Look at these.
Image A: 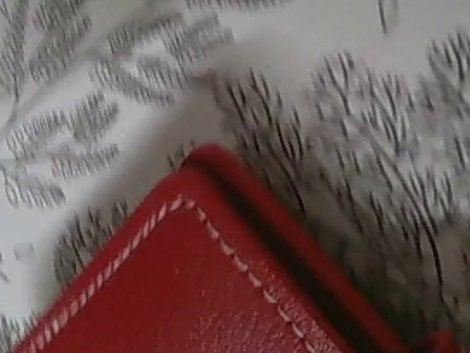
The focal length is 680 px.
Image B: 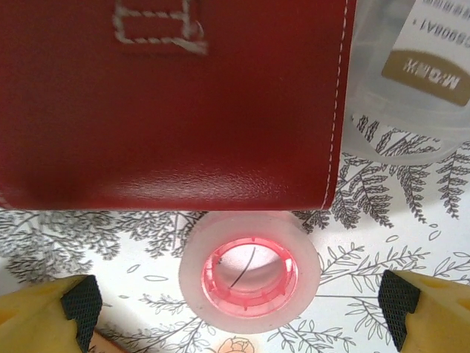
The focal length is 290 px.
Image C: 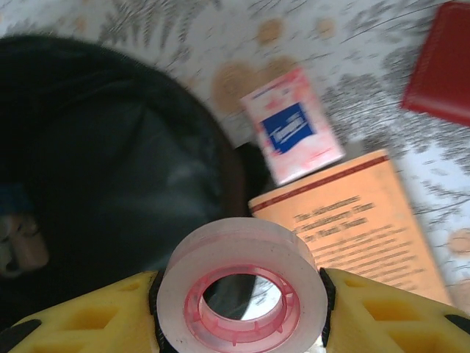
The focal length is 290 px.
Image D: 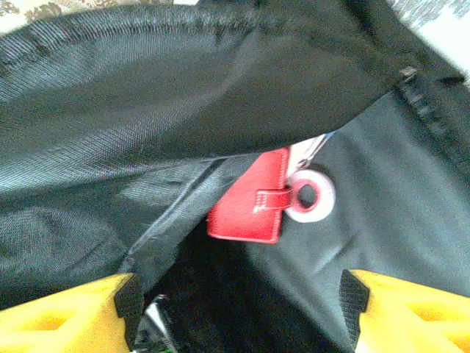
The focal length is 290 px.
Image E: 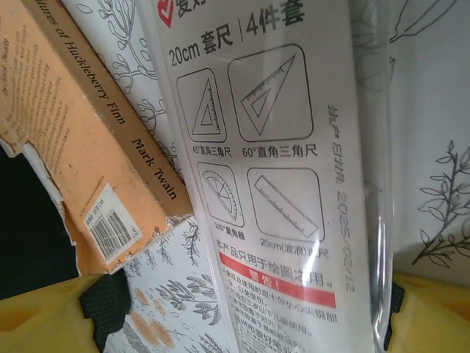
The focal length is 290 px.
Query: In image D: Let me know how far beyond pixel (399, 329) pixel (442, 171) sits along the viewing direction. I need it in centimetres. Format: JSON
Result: {"value_cm": 16.9}
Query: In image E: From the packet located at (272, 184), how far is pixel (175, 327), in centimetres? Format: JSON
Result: {"value_cm": 18.8}
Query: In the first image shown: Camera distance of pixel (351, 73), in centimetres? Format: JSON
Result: {"value_cm": 9.5}
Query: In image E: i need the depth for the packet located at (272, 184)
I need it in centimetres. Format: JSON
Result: {"value_cm": 8.7}
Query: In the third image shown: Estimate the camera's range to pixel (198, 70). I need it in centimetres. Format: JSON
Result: {"value_cm": 26.5}
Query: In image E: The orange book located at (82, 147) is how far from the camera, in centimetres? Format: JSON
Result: {"value_cm": 14.5}
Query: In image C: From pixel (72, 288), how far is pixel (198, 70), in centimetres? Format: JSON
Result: {"value_cm": 24.5}
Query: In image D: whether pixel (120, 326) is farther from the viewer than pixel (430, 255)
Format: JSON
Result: {"value": false}
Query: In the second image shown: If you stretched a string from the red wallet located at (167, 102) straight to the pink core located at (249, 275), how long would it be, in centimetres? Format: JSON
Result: {"value_cm": 7.4}
